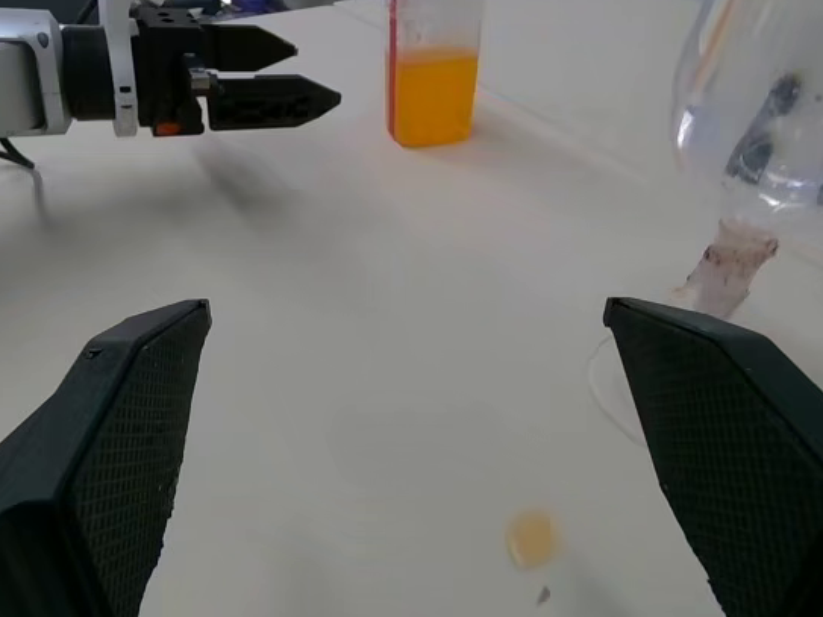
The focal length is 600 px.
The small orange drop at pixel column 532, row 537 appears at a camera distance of 189 mm.
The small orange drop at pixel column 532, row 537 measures 16 mm across.
